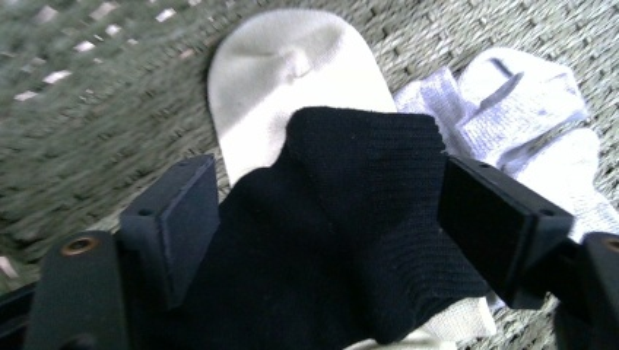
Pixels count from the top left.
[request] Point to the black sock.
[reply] 349,219
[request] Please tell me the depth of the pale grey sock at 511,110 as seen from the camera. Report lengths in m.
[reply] The pale grey sock at 511,110 sits about 0.115 m away.
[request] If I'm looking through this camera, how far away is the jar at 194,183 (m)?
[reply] No jar in view, so I can't say.
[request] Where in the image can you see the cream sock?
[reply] 292,66
